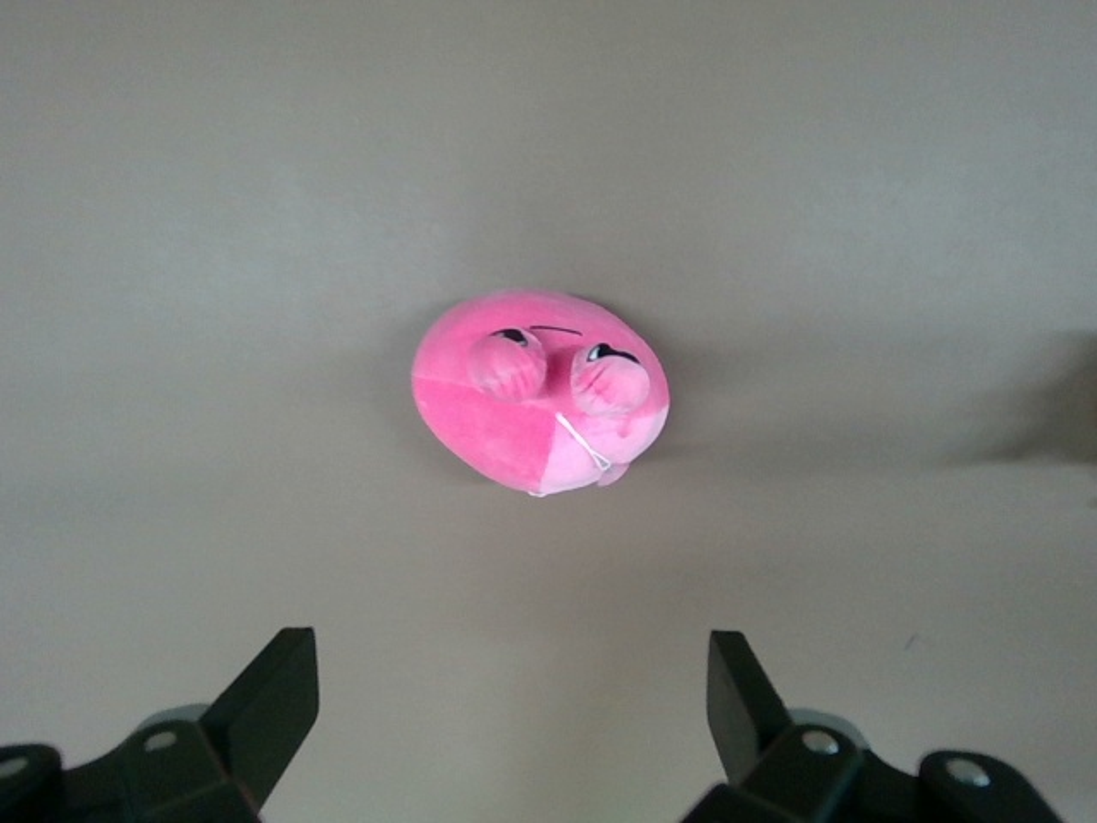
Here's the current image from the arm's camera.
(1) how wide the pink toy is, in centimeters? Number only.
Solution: 16.9
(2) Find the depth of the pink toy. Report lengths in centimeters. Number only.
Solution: 38.7
